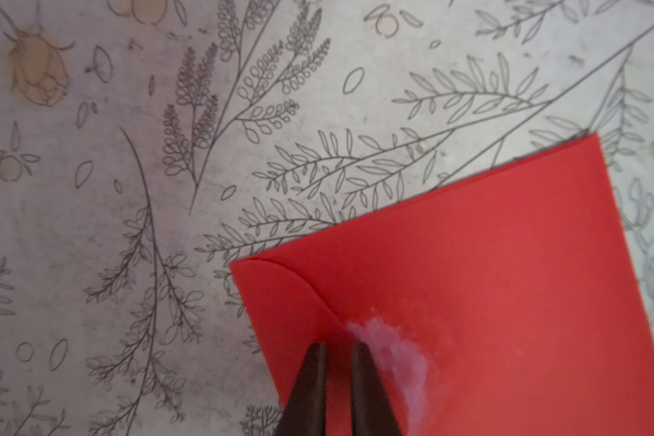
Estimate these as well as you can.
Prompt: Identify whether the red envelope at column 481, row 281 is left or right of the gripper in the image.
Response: right

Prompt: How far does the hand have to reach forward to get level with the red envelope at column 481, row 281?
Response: 0.5 cm

